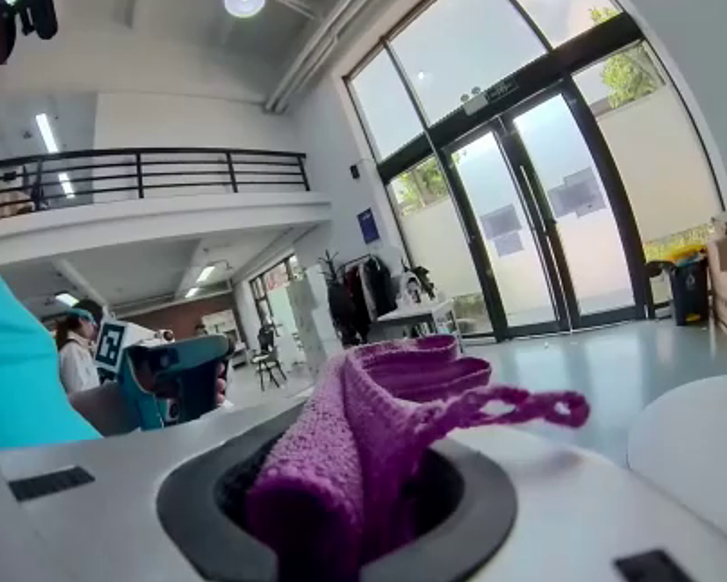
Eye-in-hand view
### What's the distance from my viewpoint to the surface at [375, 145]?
3.84 meters

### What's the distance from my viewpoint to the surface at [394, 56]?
3.13 meters

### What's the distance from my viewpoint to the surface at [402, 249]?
3.77 meters

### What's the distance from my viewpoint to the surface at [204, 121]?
3.35 meters

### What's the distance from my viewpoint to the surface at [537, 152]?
2.42 meters

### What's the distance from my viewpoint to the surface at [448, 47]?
2.64 meters

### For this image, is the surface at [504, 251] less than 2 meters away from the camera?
no

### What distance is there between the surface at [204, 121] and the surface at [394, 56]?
3.12 meters

